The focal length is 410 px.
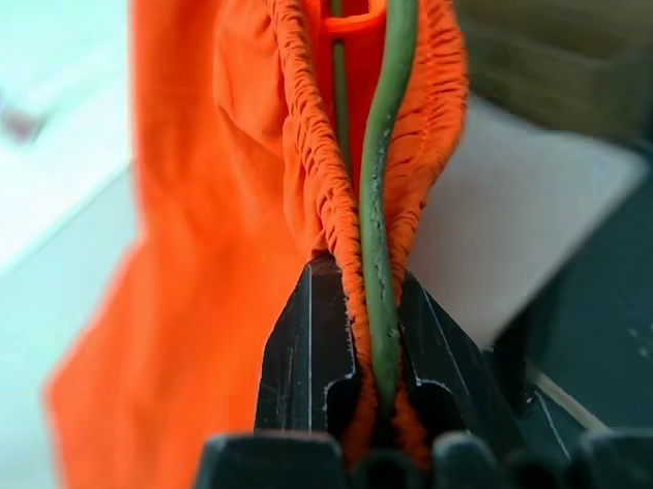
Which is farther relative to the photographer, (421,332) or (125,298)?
(125,298)

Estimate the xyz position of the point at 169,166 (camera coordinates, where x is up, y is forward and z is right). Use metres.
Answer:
(0.043, 0.226, -0.087)

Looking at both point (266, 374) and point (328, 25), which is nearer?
point (266, 374)

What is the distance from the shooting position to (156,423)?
0.22 metres

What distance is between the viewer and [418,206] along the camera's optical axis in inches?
3.09

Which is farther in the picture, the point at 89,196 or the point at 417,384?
the point at 89,196

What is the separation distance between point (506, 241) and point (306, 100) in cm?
20.9

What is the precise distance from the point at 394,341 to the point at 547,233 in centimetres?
22.5

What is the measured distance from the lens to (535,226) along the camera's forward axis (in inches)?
10.00

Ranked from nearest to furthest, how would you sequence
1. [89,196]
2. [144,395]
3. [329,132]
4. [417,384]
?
[417,384], [329,132], [144,395], [89,196]

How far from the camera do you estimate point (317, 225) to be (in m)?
0.08

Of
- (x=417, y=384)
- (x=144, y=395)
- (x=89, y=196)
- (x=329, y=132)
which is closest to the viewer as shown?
(x=417, y=384)

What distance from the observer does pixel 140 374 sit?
23.5 centimetres

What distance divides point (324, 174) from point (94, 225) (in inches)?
14.90

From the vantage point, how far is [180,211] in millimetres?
233

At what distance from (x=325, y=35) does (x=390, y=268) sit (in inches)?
2.30

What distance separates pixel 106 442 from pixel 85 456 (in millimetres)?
16

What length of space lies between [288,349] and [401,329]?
0.73 inches

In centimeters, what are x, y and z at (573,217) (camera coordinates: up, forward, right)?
(1.7, 25.0, 15.2)

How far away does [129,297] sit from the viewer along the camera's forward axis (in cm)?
26.7

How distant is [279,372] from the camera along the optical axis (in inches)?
2.48

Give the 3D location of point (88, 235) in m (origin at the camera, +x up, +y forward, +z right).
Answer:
(0.009, 0.379, -0.223)

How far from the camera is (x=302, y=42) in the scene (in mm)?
89
